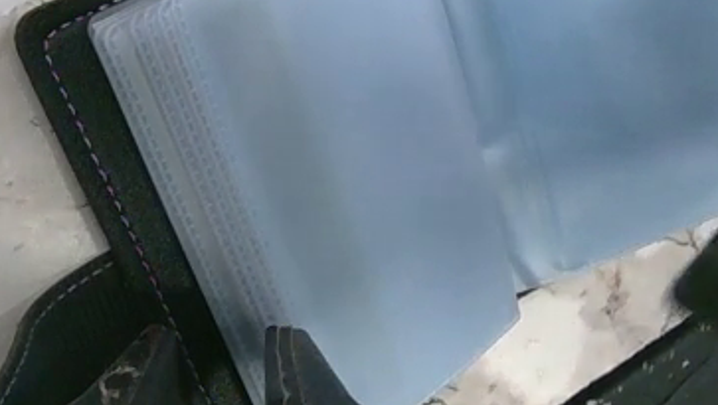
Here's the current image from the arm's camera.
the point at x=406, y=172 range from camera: 16.9 centimetres.
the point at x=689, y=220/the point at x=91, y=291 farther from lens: The point at x=689, y=220.
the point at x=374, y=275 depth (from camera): 16.7 centimetres.
